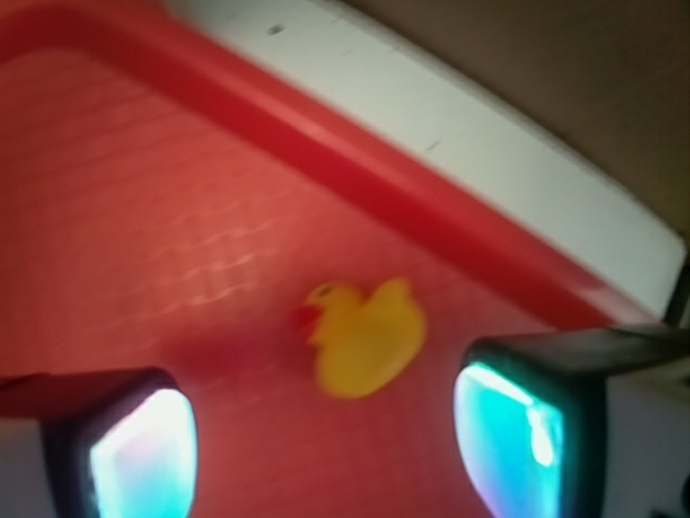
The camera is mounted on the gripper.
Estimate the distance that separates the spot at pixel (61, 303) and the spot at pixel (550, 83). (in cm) approximately 15.9 centimetres
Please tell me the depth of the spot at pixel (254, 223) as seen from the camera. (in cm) approximately 10.7 centimetres
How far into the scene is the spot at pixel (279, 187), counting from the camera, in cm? approximately 10.8 centimetres
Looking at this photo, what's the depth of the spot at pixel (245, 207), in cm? approximately 10.7 centimetres
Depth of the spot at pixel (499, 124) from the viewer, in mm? approximately 122 millimetres
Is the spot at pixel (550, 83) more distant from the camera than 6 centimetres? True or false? true
